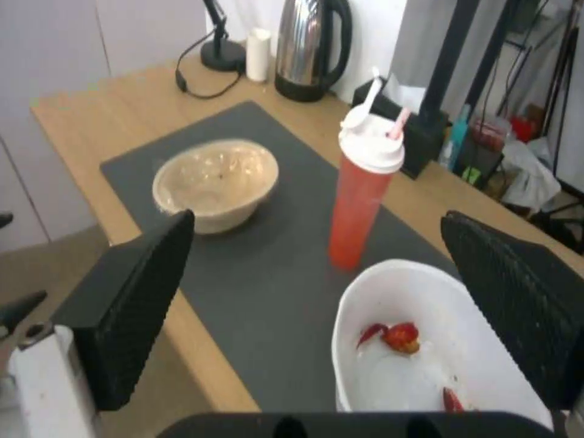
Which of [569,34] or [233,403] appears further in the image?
[569,34]

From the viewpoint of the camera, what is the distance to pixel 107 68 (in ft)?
3.820

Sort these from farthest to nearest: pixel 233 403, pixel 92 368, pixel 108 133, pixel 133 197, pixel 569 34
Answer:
pixel 569 34, pixel 108 133, pixel 133 197, pixel 233 403, pixel 92 368

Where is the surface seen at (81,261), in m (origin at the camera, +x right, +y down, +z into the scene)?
(-1.028, 0.164, 1.426)

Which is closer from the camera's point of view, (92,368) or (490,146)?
(92,368)

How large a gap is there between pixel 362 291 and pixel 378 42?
0.578 m

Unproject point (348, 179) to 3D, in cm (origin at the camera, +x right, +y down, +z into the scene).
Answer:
(7.8, -4.0, 41.8)

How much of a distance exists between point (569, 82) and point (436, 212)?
2.076 metres

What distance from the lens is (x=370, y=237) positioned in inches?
22.56

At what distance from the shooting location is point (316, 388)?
393mm

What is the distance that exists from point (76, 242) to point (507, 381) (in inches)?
69.48

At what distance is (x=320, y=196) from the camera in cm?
62.4

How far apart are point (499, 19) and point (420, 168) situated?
751 mm

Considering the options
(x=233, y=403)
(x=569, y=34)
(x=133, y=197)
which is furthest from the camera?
(x=569, y=34)

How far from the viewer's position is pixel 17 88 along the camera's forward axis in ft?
3.441

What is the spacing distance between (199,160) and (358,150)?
0.994 feet

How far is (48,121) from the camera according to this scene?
641mm

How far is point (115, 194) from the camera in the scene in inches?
21.53

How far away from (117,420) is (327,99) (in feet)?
3.693

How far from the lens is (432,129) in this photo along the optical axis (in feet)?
2.203

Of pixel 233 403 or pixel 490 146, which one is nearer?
pixel 233 403

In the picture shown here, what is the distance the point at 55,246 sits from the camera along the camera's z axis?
144.5 cm

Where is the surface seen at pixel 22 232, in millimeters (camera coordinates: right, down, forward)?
(-1223, 54, 1326)
